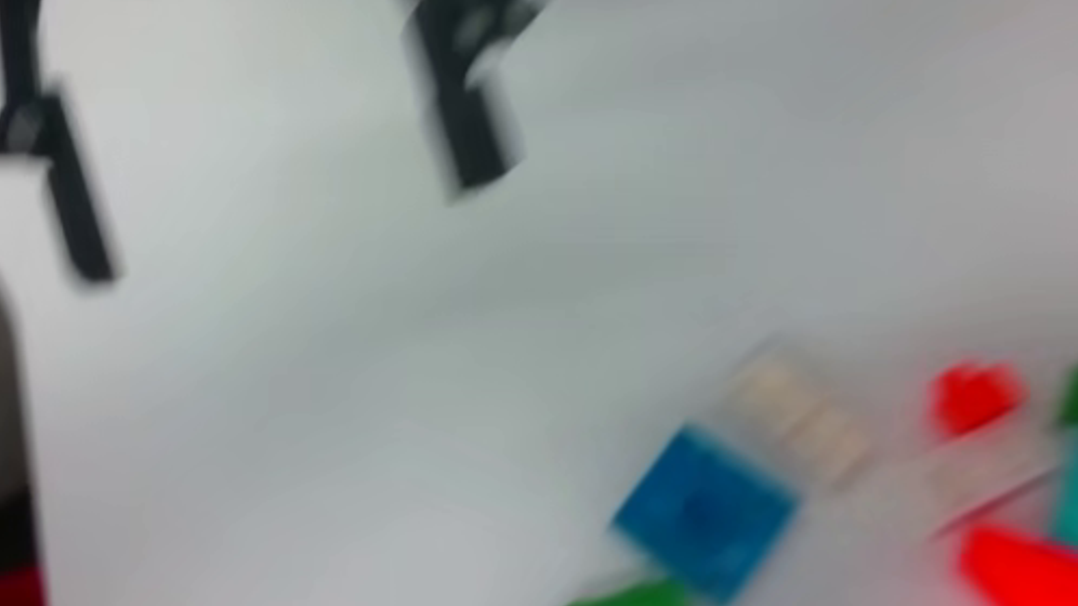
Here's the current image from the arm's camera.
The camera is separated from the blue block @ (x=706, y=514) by 309 millimeters.
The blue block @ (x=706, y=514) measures 32 millimeters across.
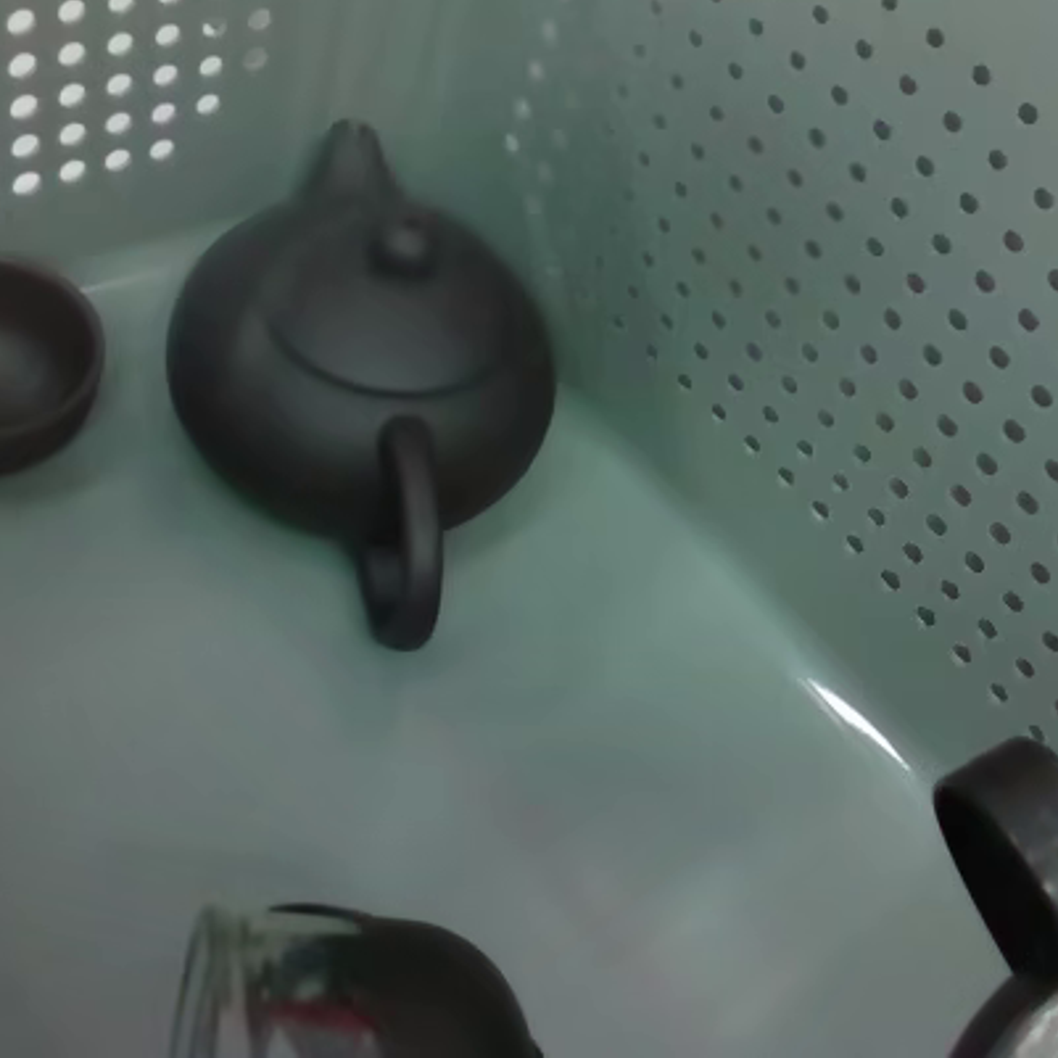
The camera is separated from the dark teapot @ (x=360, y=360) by 321 millimeters.
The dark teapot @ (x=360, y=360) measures 82 millimeters across.
